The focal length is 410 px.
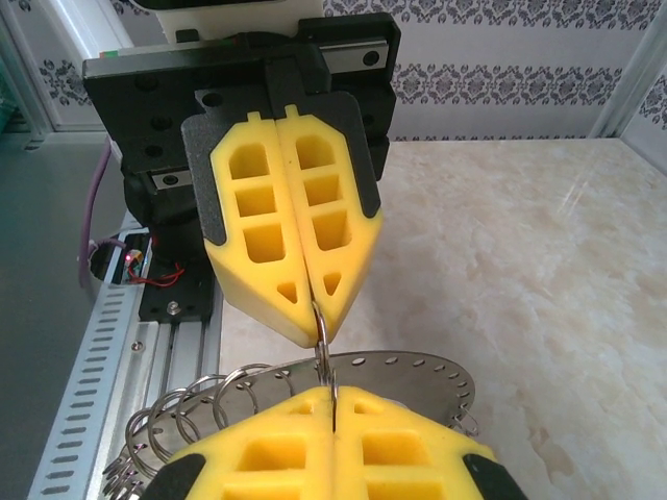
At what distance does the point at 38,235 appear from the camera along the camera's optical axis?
48.0 cm

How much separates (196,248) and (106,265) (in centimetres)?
11.4

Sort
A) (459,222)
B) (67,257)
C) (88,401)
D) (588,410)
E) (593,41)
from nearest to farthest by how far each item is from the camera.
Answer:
(88,401), (588,410), (67,257), (459,222), (593,41)

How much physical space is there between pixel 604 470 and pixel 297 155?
14.91 inches

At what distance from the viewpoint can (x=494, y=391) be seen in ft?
1.24

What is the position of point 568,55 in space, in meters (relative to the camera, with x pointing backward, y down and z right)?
(-0.708, -0.347, 0.410)

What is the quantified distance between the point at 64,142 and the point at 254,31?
63.1 cm

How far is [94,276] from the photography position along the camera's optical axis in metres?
0.44

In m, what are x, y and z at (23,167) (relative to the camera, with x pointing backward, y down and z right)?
(-0.574, -0.124, -0.440)

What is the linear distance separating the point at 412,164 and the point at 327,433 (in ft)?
2.03

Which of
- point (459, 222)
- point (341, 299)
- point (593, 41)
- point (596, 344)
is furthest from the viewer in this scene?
point (593, 41)

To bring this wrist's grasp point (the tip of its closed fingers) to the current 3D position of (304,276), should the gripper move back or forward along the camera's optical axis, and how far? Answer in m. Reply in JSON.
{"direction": "forward", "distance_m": 0.018}

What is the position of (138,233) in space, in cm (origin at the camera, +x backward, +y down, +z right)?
(-49.9, -2.5, -23.9)

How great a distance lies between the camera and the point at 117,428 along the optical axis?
33.3cm

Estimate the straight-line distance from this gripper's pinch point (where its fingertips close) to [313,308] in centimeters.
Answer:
2.8

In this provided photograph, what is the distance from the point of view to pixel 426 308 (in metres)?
0.44

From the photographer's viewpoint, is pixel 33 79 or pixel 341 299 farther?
pixel 33 79

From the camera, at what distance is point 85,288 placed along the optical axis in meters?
0.43

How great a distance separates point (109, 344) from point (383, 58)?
0.37 meters

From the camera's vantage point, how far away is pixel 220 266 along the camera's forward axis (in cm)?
11.0

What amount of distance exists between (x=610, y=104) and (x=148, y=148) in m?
0.91

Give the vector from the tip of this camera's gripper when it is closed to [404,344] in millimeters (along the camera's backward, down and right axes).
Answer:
(-316, 54, 70)

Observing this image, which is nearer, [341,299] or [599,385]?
[341,299]

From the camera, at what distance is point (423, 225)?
542 millimetres

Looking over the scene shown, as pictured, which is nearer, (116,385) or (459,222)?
(116,385)

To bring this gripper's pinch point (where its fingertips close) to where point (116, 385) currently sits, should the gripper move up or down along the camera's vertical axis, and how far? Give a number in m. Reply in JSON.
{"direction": "down", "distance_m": 0.081}

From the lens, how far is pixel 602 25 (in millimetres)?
679
